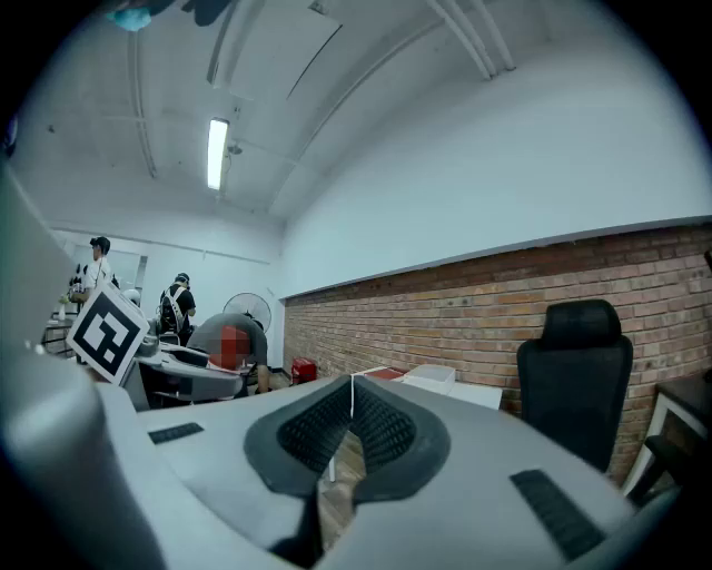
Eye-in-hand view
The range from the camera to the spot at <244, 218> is 105.9 inches.
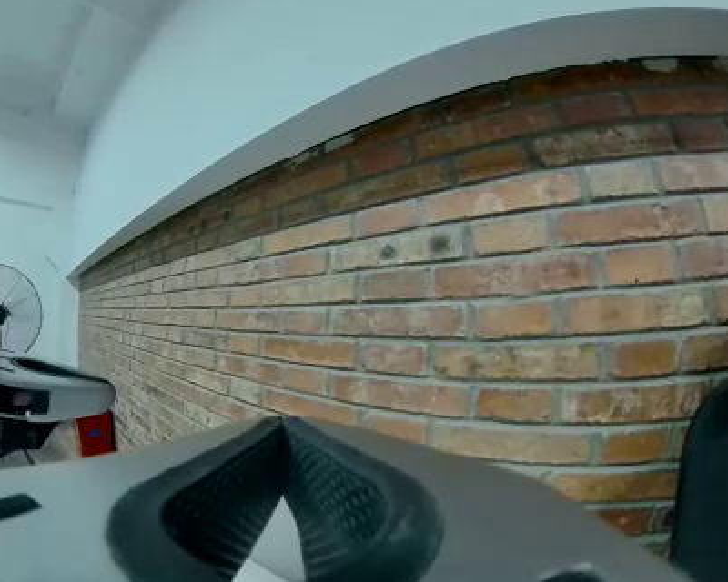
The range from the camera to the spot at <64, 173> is 57.7 inches.
